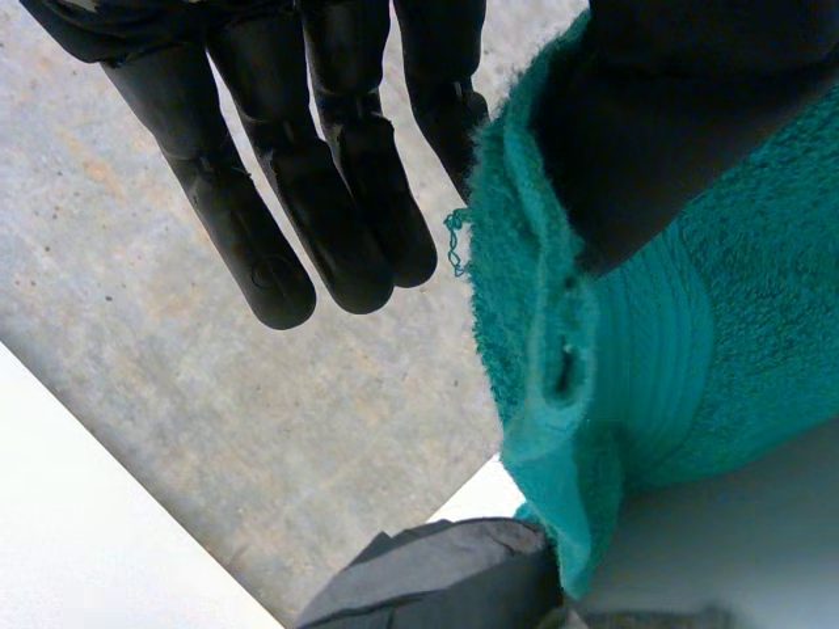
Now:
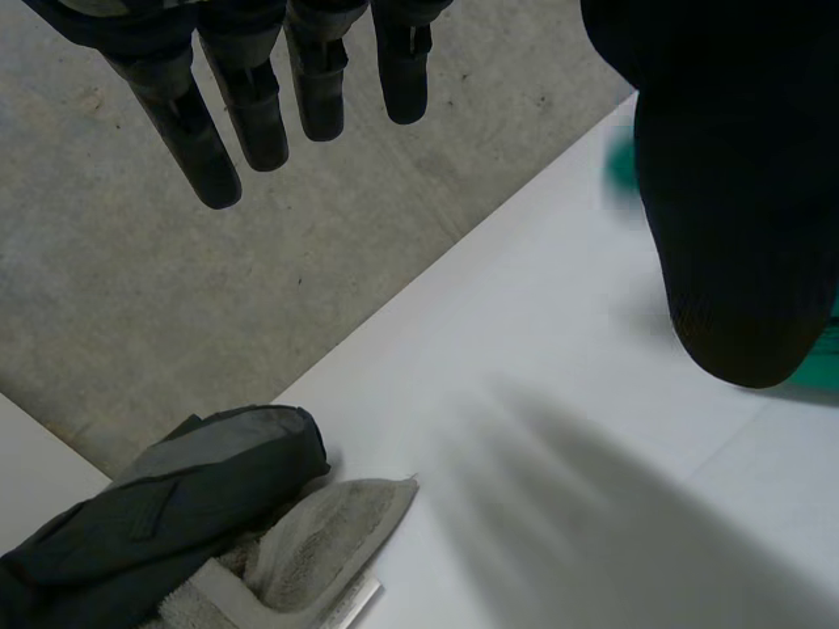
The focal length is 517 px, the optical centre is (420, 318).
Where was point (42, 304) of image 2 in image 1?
[209, 419]
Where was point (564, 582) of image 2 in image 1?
out of view
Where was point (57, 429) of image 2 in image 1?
[215, 551]
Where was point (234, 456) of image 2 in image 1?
[456, 582]
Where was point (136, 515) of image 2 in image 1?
out of view
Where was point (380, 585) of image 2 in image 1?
out of view
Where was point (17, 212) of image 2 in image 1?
[193, 331]
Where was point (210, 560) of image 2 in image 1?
out of view
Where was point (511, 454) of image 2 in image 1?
out of view
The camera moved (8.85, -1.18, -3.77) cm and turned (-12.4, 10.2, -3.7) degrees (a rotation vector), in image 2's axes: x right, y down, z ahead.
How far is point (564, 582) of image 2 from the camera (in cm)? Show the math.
Match in image 1: out of view, so can't triangulate
Estimated depth ≈ 20.9 cm
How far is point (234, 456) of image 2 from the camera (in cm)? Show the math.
Match in image 1: (456, 582)
Lens distortion: small
With the camera's turn undone = (456, 582) rotated by (12.4, -10.2, 3.7) degrees = (352, 453)
Parallax in x = 352 - 234 = 118 px
Pixels from centre = 352 - 420 = -68 px
Depth = (focal length × move right - pixels from centre × move ahead) / parallax = (517 × 8.85 - (-68) × (-3.77)) / 118 = (4575.45 - 256.36) / 118 = 4319.09 / 118 = 36.6 cm
